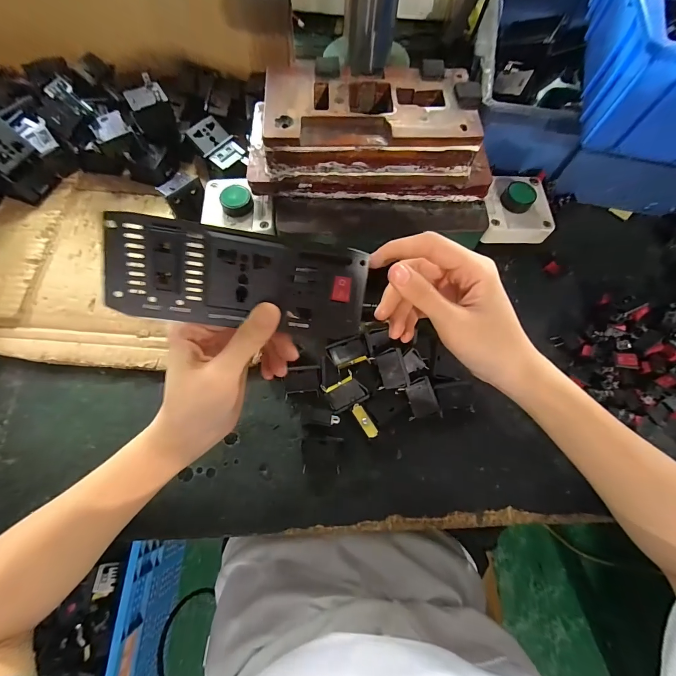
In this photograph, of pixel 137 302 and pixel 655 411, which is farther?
pixel 655 411

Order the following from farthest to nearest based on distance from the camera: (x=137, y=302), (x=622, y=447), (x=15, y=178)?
1. (x=15, y=178)
2. (x=622, y=447)
3. (x=137, y=302)

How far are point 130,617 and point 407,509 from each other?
65.7cm

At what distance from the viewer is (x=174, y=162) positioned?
39.0cm

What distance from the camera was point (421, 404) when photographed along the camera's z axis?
0.991 ft

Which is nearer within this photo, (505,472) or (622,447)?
(622,447)

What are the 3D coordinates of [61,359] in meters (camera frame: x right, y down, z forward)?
(-0.252, 0.019, 0.308)

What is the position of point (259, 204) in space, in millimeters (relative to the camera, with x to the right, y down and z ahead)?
(-74, -126, 321)

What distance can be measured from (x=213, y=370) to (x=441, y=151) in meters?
0.247

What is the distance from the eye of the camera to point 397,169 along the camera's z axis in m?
0.296

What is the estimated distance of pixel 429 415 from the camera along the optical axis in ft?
0.988

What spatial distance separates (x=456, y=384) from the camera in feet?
1.010

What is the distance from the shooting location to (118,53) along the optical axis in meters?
0.403

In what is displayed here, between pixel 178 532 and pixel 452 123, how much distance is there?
0.395 meters

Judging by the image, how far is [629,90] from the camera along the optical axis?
24.7cm

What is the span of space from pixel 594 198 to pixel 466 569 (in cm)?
44.6

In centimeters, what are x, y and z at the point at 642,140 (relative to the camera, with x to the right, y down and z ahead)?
(24.7, -16.0, 27.5)

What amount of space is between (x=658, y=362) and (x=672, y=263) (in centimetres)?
12.9

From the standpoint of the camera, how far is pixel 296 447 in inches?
11.56

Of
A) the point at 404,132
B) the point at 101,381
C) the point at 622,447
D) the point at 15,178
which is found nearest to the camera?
the point at 622,447

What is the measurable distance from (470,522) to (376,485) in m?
0.081

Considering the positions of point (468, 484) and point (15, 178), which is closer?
point (468, 484)

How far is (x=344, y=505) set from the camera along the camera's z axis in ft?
0.913
